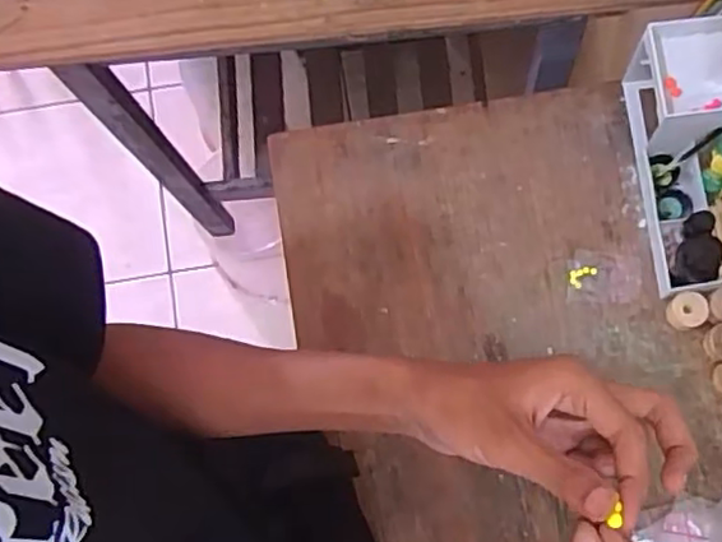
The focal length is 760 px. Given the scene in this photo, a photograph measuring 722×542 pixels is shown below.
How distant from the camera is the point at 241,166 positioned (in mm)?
1207

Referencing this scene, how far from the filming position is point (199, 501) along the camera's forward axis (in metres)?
0.426

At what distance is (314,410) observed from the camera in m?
0.429

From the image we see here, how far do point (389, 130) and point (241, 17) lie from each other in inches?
6.61

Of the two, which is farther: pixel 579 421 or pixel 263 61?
pixel 263 61

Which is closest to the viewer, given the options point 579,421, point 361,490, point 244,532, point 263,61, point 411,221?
point 579,421

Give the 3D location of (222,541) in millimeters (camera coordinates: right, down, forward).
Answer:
(-77, 153, 426)

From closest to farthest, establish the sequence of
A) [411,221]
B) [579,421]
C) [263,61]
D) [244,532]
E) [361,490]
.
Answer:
[579,421]
[244,532]
[361,490]
[411,221]
[263,61]

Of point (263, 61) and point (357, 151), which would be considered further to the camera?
point (263, 61)

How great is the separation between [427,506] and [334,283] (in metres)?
0.226

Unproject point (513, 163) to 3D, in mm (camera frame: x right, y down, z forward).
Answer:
(150, -103, 735)

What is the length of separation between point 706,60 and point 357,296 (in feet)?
1.272

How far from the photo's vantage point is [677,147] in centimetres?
68.9

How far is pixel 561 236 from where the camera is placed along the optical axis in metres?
0.713

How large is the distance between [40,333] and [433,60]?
4.152 feet

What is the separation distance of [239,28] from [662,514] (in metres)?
0.579

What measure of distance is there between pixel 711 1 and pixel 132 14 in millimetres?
522

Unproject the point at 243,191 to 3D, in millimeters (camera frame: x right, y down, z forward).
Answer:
(-168, -113, 1150)

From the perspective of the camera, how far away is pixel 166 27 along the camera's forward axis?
28.44 inches

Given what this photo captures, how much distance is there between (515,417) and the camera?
35.7cm

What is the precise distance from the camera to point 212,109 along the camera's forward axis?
5.215ft

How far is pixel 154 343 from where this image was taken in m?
0.468

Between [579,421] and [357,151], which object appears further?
[357,151]
